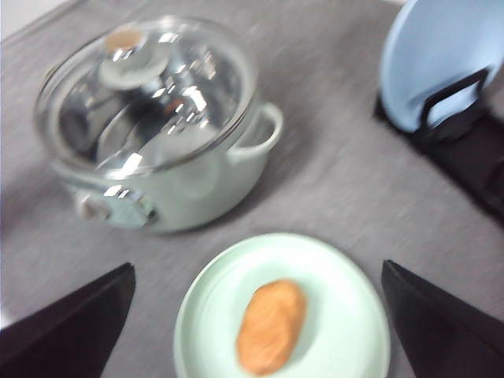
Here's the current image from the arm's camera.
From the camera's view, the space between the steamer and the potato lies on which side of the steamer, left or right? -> right
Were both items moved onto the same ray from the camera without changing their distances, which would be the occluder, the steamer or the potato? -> the potato
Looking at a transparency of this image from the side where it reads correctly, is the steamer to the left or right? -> left
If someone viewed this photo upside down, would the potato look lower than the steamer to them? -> no
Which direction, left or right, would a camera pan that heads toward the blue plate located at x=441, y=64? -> right
